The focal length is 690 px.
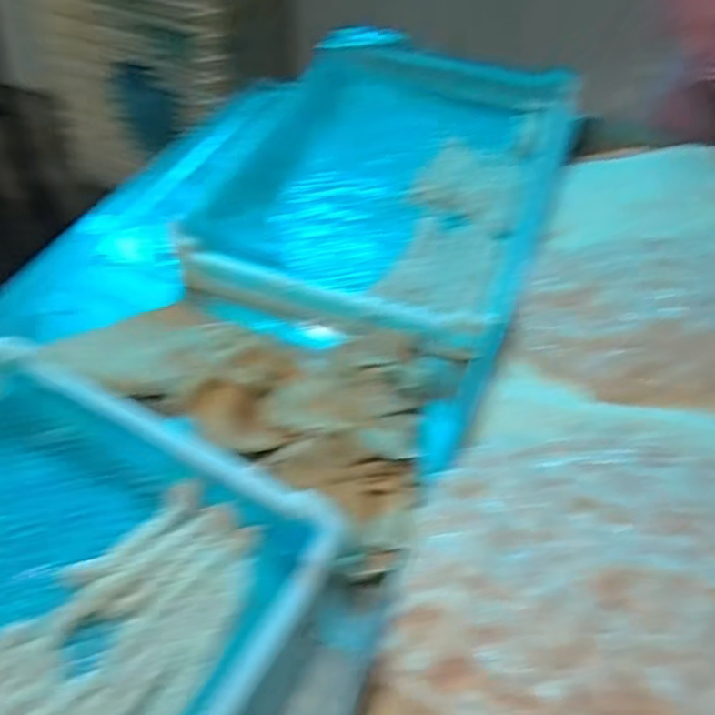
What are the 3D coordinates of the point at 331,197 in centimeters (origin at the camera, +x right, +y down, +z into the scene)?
(-3.5, -21.3, 92.0)

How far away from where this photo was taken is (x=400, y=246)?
84.7 cm

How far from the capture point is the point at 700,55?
88.8 centimetres

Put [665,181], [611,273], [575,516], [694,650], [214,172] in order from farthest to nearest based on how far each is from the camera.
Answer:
1. [214,172]
2. [665,181]
3. [611,273]
4. [575,516]
5. [694,650]

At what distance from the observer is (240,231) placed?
84.2cm

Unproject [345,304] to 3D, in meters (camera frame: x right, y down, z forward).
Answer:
(-0.014, -0.059, 0.767)

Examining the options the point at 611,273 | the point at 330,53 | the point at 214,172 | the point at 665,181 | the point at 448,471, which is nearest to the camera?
the point at 448,471

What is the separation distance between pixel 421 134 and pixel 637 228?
0.449 m

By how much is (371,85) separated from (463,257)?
480mm

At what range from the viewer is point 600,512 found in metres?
0.482

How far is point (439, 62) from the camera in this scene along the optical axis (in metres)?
1.208

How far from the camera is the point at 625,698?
1.310 feet

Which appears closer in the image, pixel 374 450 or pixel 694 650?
pixel 694 650

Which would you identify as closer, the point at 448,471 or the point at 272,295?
the point at 448,471

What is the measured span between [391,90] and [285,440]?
0.745 meters

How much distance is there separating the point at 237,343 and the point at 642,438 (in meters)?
0.369

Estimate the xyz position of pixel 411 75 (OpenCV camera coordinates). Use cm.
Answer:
(9.2, -47.7, 117.1)

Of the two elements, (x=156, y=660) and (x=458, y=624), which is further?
(x=156, y=660)

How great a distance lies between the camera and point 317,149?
1009mm

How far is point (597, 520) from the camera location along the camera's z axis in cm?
47.7

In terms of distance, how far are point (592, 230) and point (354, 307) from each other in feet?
0.882

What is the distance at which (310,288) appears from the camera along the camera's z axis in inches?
30.52

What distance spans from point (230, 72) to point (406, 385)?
5.166 ft
